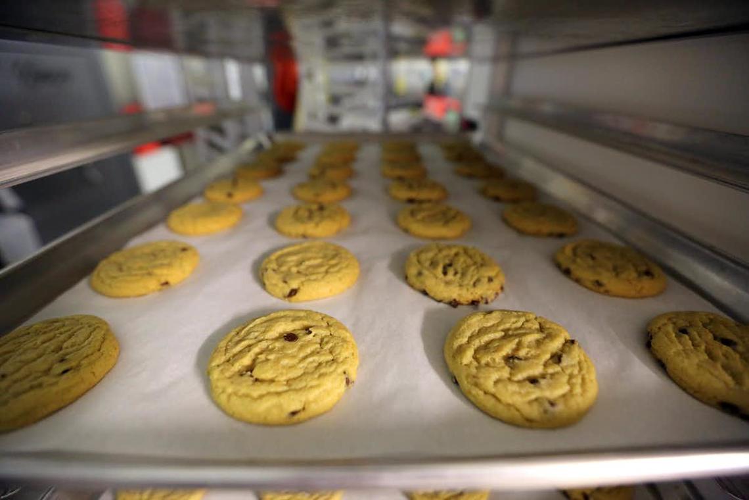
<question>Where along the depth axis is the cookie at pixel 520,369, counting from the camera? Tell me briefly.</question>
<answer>Somewhere near 7.4 in.</answer>
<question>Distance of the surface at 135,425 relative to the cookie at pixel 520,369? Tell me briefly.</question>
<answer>I get 6.7 in.</answer>
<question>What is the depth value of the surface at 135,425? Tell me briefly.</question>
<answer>It's roughly 6.9 in from the lens.</answer>
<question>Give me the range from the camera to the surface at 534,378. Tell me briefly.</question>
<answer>Estimated at 7.3 in.</answer>
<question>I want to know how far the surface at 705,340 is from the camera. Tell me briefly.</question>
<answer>It's roughly 7.8 in from the lens.</answer>
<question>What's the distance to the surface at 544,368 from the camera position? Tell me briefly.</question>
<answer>Roughly 7.4 in.</answer>
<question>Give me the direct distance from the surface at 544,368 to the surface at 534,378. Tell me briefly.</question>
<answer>Just about 0.3 in.</answer>
